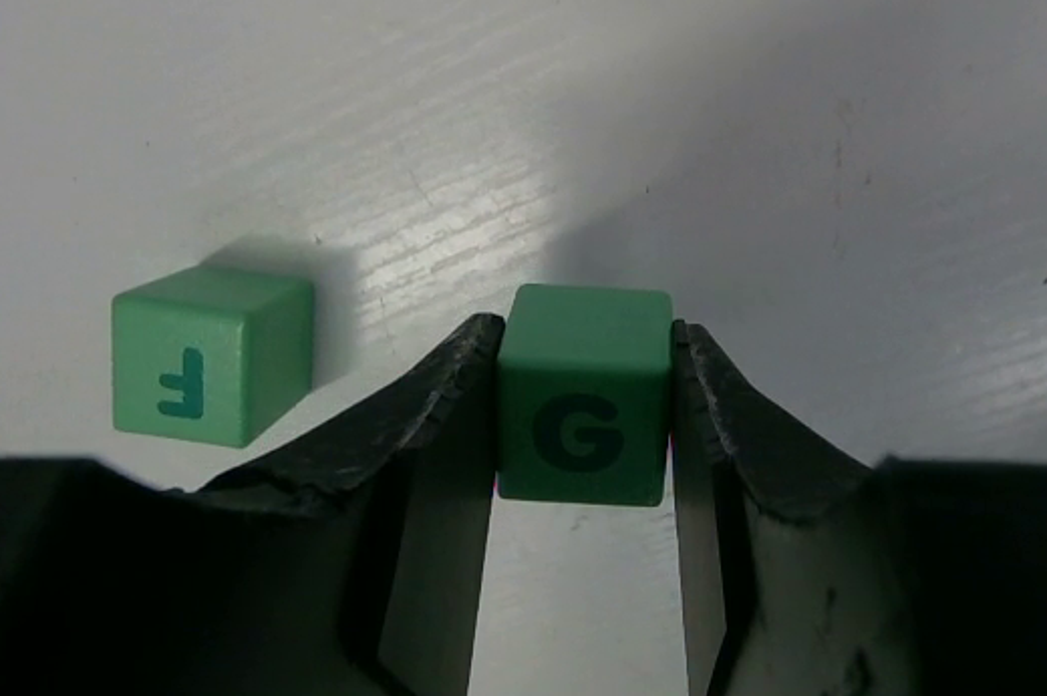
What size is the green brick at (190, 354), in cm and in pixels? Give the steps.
Actual size ≈ 4.0 cm
Edge pixels: (114, 351), (311, 360)
Apparent size = √((311 − 114)² + (360 − 351)²) = 197 px
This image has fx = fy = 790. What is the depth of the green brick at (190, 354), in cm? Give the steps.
Depth = focal length × actual size ÷ apparent size = 790 × 4.0 ÷ 197 = 16.0 cm
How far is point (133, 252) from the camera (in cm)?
18.6
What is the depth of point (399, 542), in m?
0.084
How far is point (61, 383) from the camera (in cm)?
19.4
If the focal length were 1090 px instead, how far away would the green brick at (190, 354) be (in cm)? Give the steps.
Depth = focal length × actual size ÷ apparent size = 1090 × 4.0 ÷ 197 = 22.1 cm
